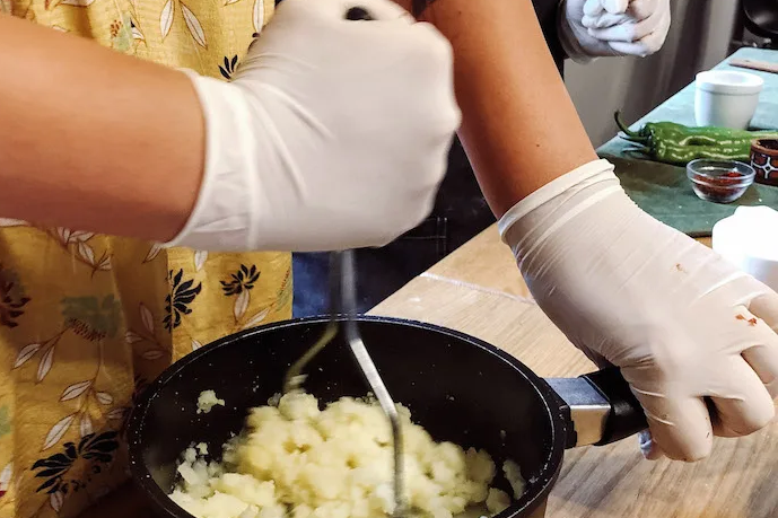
The mashed potato has a depth from the camera of 61.0 centimeters.
The surface at column 332, row 45 has a depth from the camera of 49.6 centimeters.
The white latex glove at column 325, row 129 has a depth from the camera of 49.2 centimeters.
The metal masher has a depth from the camera of 61.5 centimeters.
